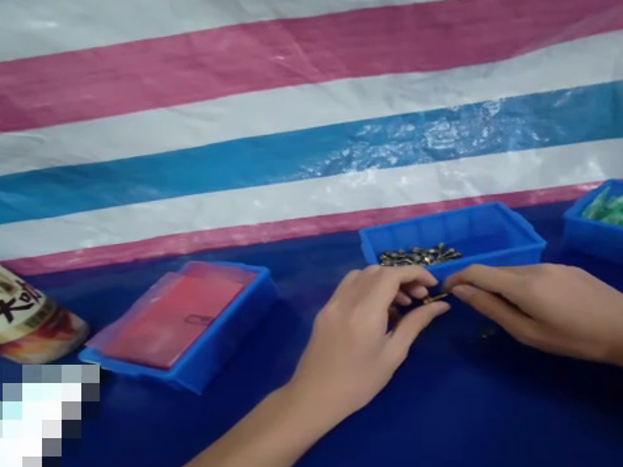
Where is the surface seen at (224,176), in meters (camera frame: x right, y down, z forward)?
(-0.100, -0.087, 0.529)

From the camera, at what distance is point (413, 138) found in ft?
1.56

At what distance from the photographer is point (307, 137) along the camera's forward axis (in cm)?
50.0

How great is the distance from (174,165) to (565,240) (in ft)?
1.43

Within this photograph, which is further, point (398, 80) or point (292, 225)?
point (292, 225)

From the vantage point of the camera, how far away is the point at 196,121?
48.5 cm

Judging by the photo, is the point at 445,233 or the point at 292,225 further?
the point at 292,225

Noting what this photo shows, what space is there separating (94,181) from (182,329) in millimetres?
297

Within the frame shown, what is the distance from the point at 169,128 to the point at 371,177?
0.23 metres

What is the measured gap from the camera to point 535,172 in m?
0.45

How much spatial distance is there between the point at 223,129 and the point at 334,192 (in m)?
0.15

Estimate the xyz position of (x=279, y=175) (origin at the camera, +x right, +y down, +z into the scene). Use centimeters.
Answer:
(-3.4, -9.0, 52.0)

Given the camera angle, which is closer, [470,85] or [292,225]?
[470,85]

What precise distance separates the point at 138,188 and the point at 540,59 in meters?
0.48

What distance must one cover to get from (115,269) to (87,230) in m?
0.08

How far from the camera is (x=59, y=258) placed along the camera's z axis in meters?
0.58

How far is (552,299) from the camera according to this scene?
0.742 ft

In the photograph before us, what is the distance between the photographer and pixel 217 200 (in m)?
0.54

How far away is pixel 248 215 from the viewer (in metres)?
0.54

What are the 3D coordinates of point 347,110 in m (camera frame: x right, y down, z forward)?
(0.043, -0.175, 0.469)

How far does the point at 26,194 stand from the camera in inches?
21.36
